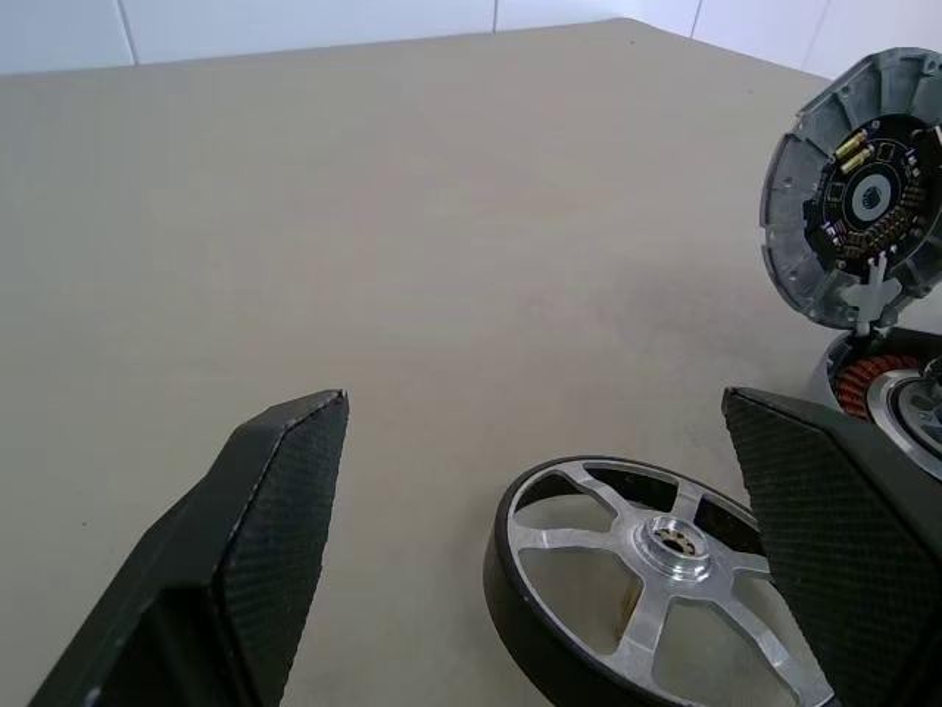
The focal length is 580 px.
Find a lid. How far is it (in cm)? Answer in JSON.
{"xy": [851, 190], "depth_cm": 17.6}
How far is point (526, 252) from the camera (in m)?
0.280
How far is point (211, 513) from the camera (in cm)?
6.2
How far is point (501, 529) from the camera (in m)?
0.126
